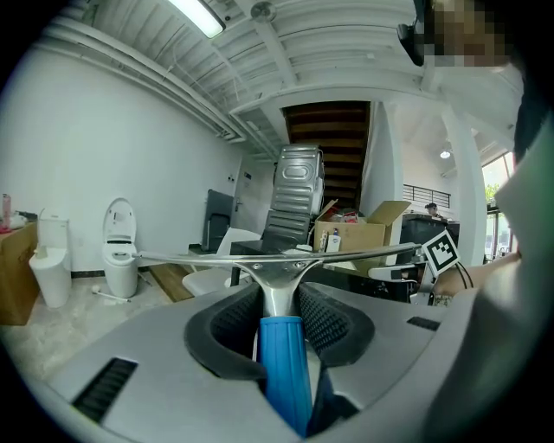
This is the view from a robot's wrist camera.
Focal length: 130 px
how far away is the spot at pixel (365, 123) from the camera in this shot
1.54 meters.
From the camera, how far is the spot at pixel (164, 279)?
1.34 meters.
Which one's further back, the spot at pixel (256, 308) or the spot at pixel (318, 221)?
The spot at pixel (318, 221).
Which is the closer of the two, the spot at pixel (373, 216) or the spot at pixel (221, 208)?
The spot at pixel (373, 216).
